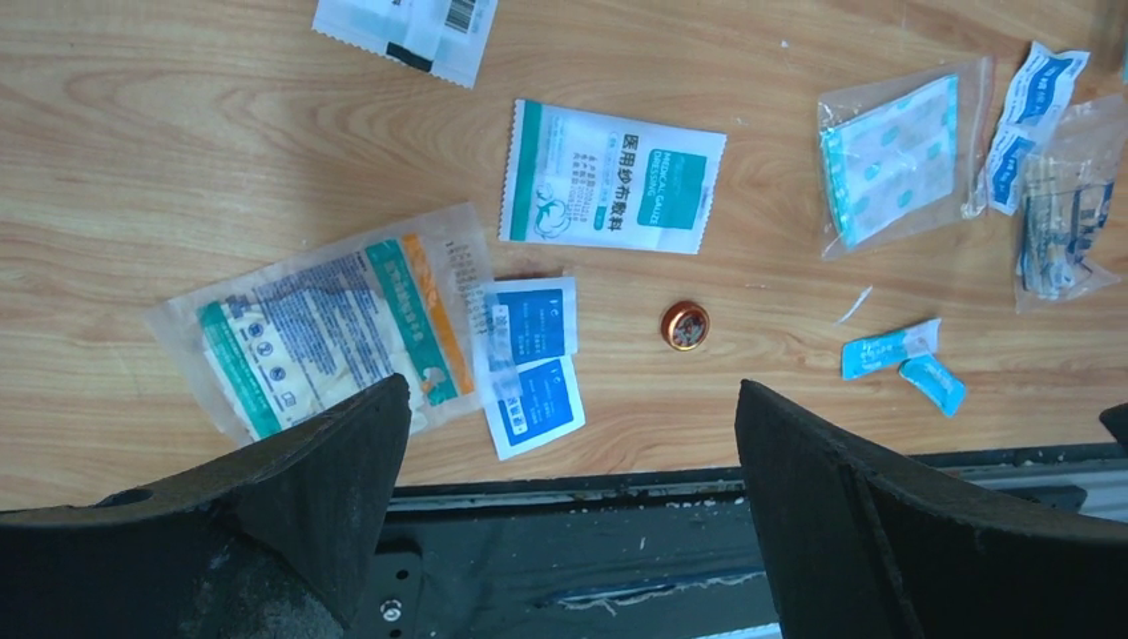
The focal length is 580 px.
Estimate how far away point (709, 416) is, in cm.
34.0
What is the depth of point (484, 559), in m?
0.32
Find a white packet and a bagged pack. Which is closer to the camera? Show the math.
White packet: pixel (608, 176), depth ≈ 26.0 cm
Bagged pack: pixel (902, 149), depth ≈ 31.0 cm
Comparison: 26.0 < 31.0
Closer to the camera: white packet
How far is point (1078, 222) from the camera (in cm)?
34.9
